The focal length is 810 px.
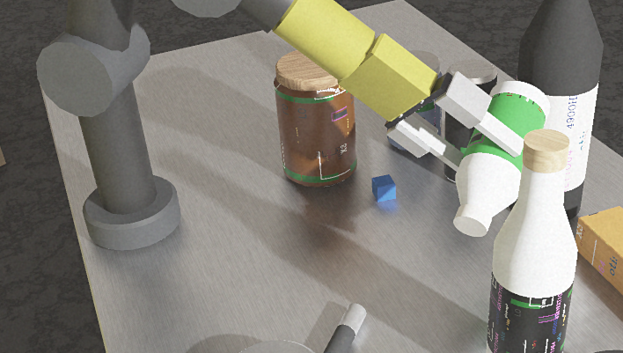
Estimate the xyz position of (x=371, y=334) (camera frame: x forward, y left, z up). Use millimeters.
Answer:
(731, -54, -143)

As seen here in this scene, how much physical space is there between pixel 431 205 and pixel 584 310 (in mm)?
210

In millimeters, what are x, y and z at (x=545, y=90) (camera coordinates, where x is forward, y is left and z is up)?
(764, -219, 81)

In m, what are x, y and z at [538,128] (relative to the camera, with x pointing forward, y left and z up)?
(0.736, -0.206, 0.044)

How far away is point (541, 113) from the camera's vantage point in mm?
741

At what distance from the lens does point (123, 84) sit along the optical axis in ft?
2.531

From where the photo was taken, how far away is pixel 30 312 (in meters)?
1.943

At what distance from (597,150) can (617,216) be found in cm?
18.4

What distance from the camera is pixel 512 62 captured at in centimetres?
284.7

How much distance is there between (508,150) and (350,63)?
0.156 meters

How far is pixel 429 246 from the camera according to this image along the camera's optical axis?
2.717 ft

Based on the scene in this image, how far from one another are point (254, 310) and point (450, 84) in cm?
28.0

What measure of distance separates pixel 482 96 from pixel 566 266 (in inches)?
6.78

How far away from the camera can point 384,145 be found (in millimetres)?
996

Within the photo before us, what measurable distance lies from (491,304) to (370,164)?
35.9cm

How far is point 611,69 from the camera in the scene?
2.750 metres

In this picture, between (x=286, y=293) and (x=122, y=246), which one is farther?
(x=122, y=246)

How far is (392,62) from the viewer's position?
0.674 metres

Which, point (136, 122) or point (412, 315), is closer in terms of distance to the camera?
point (412, 315)

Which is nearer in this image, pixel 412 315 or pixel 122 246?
pixel 412 315

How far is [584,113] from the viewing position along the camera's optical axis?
2.554ft
